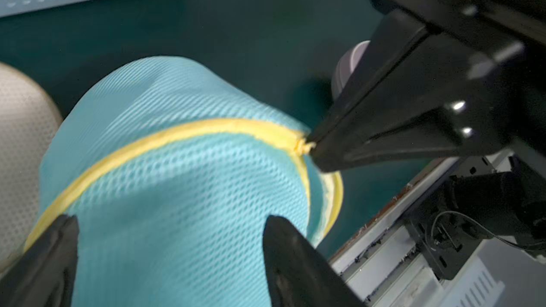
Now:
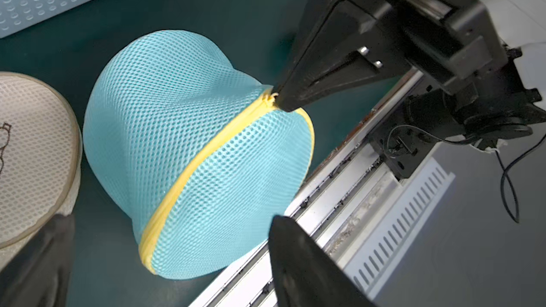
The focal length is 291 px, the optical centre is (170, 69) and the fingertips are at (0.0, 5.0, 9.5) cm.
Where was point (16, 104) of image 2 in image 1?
out of view
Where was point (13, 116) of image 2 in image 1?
out of view
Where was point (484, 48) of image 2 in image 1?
out of view
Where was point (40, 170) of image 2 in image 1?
[8, 198]
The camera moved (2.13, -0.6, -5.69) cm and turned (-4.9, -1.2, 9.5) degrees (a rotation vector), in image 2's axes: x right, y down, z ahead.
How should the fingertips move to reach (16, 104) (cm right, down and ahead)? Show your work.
Same point in image 1: out of view, so can't triangulate
Estimated depth ≈ 29.5 cm
Right of the camera = (x - centre x) · depth / focal length = (16 - 170) · 29.5 / 291 = -15.6 cm
Down from the camera = (y - centre y) · depth / focal length = (104 - 69) · 29.5 / 291 = 3.5 cm
From the fingertips = (right, down, depth) - fingertips = (-15.6, 3.5, 29.5) - (0.0, 5.0, 9.5) = (-15.6, -1.5, 20.0) cm
Would closing now pinch that exact spot? no
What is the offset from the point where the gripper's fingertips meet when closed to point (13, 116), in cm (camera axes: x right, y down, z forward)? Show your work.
Same point in image 1: out of view, so can't triangulate
Estimated depth ≈ 28.5 cm
Right of the camera ≈ -15.5 cm
Down from the camera ≈ 4.4 cm
From the fingertips = (right, down, depth) - fingertips = (-15.5, 4.4, 28.5) - (0.0, 5.0, 9.5) = (-15.5, -0.6, 19.0) cm
Would closing now pinch that exact spot? no
